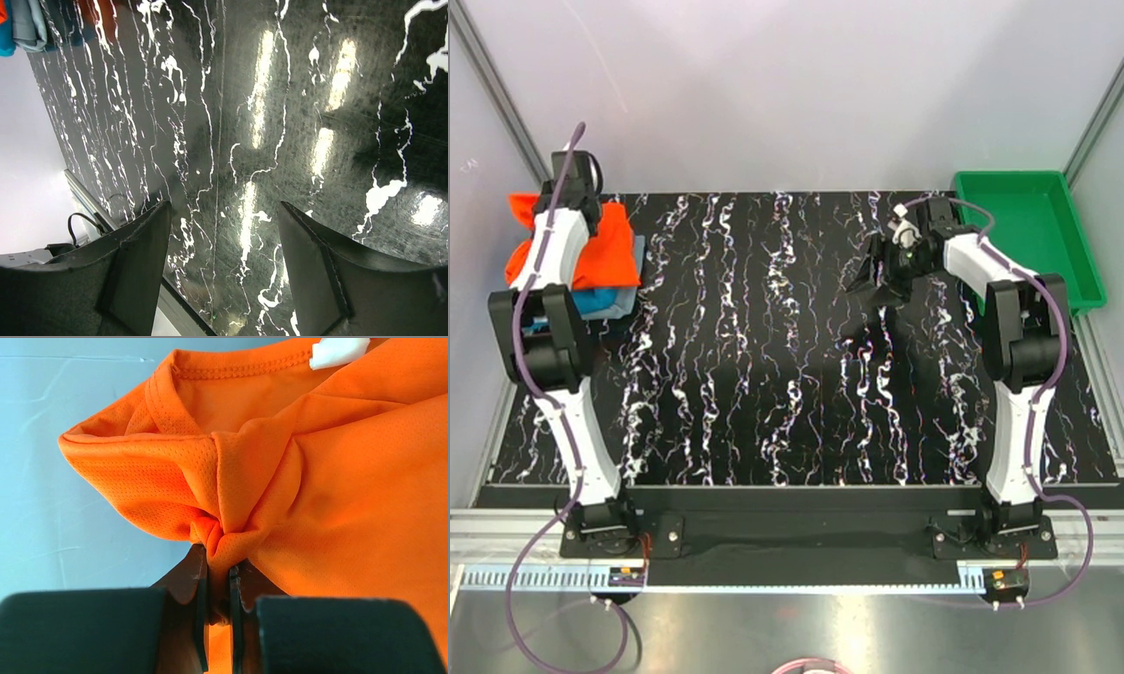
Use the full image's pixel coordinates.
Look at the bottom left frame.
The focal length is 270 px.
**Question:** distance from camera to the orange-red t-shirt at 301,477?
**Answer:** 143 mm

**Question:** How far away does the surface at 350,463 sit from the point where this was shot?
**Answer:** 143 mm

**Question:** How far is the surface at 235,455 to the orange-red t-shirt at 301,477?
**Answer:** 58 mm

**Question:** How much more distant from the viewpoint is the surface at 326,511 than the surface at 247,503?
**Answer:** 42 mm

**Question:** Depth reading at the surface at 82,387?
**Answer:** 167 mm

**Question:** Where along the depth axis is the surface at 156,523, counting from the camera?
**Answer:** 124 mm

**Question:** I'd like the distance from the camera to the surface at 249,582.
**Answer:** 85 mm

